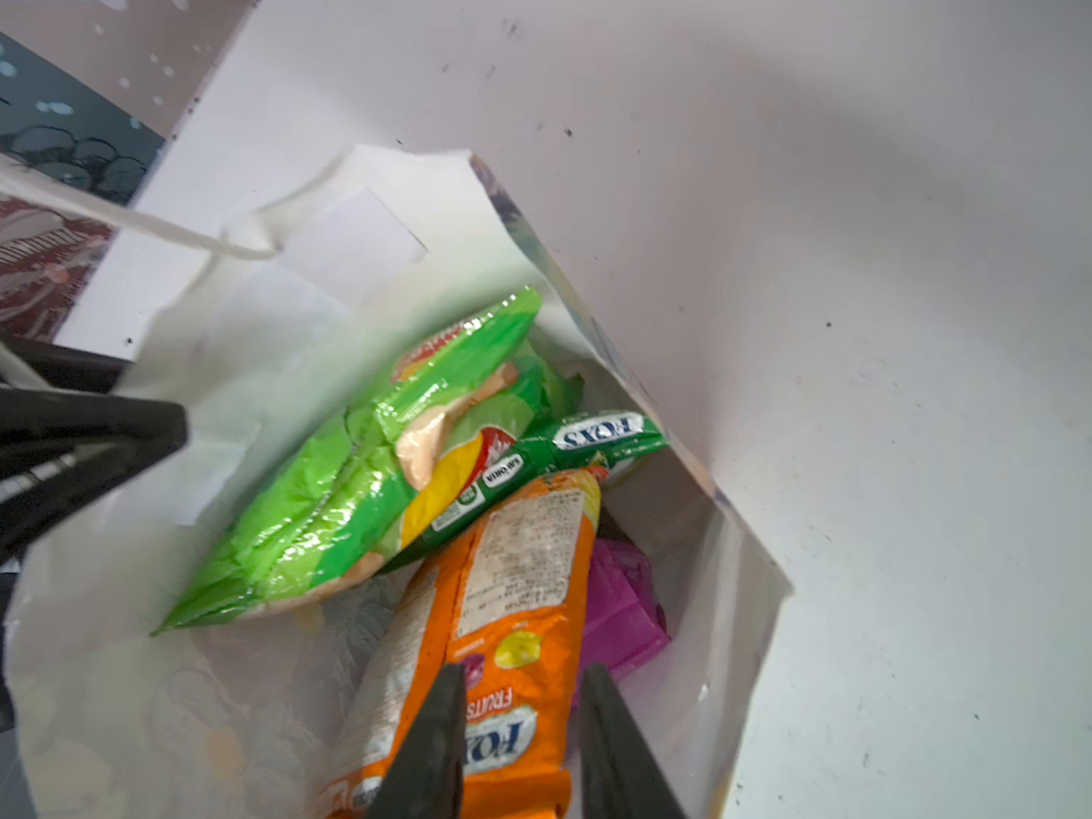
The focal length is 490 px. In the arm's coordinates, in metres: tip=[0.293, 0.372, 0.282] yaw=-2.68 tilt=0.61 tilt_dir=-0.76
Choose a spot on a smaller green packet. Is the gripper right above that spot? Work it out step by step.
Smaller green packet: pixel (581, 441)
Going straight down, the gripper lands at: (570, 600)
Gap right in the picture ≈ -0.003 m
Gap up in the picture ≈ 0.052 m
Picture right, in the arm's axes = (cos(yaw), sin(yaw)) = (cos(-2.68), sin(-2.68)) = (-0.895, -0.445)
Picture up, in the arm's axes = (-sin(yaw), cos(yaw)) = (0.445, -0.895)
Move = gap right × picture right + gap up × picture up = -0.003 × (-0.895, -0.445) + 0.052 × (0.445, -0.895) = (0.026, -0.045) m
Goal = tip + move = (0.293, 0.372) + (0.026, -0.045) = (0.319, 0.327) m
Distance to move = √(0.026² + (-0.045)²) = 0.052 m
Lined up (within 0.02 m)? 0.052 ≥ 0.02, so no
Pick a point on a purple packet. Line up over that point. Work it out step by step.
Purple packet: pixel (627, 614)
Going straight down, the gripper lands at: (570, 600)
Gap right in the picture ≈ 0.017 m
Gap up in the picture ≈ -0.016 m
Picture right, in the arm's axes = (cos(yaw), sin(yaw)) = (cos(-2.68), sin(-2.68)) = (-0.895, -0.445)
Picture up, in the arm's axes = (-sin(yaw), cos(yaw)) = (0.445, -0.895)
Move = gap right × picture right + gap up × picture up = 0.017 × (-0.895, -0.445) + (-0.016) × (0.445, -0.895) = (-0.022, 0.007) m
Goal = tip + move = (0.293, 0.372) + (-0.022, 0.007) = (0.271, 0.379) m
Distance to move = √((-0.022)² + 0.007²) = 0.023 m
Lined up before the move (within 0.02 m)? 0.023 ≥ 0.02, so no
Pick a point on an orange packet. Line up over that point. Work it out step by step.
Orange packet: pixel (506, 583)
Going straight down, the gripper lands at: (570, 600)
Gap right in the picture ≈ -0.026 m
Gap up in the picture ≈ 0.001 m
Picture right, in the arm's axes = (cos(yaw), sin(yaw)) = (cos(-2.68), sin(-2.68)) = (-0.895, -0.445)
Picture up, in the arm's axes = (-sin(yaw), cos(yaw)) = (0.445, -0.895)
Move = gap right × picture right + gap up × picture up = -0.026 × (-0.895, -0.445) + 0.001 × (0.445, -0.895) = (0.024, 0.011) m
Goal = tip + move = (0.293, 0.372) + (0.024, 0.011) = (0.317, 0.383) m
Distance to move = √(0.024² + 0.011²) = 0.026 m
Lined up before the move (within 0.02 m)? 0.026 ≥ 0.02, so no
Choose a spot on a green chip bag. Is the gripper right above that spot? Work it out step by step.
Green chip bag: pixel (348, 500)
Going straight down, the gripper lands at: (570, 600)
Gap right in the picture ≈ -0.080 m
Gap up in the picture ≈ 0.028 m
Picture right, in the arm's axes = (cos(yaw), sin(yaw)) = (cos(-2.68), sin(-2.68)) = (-0.895, -0.445)
Picture up, in the arm's axes = (-sin(yaw), cos(yaw)) = (0.445, -0.895)
Move = gap right × picture right + gap up × picture up = -0.080 × (-0.895, -0.445) + 0.028 × (0.445, -0.895) = (0.084, 0.011) m
Goal = tip + move = (0.293, 0.372) + (0.084, 0.011) = (0.377, 0.383) m
Distance to move = √(0.084² + 0.011²) = 0.085 m
Lined up (within 0.02 m)? 0.085 ≥ 0.02, so no
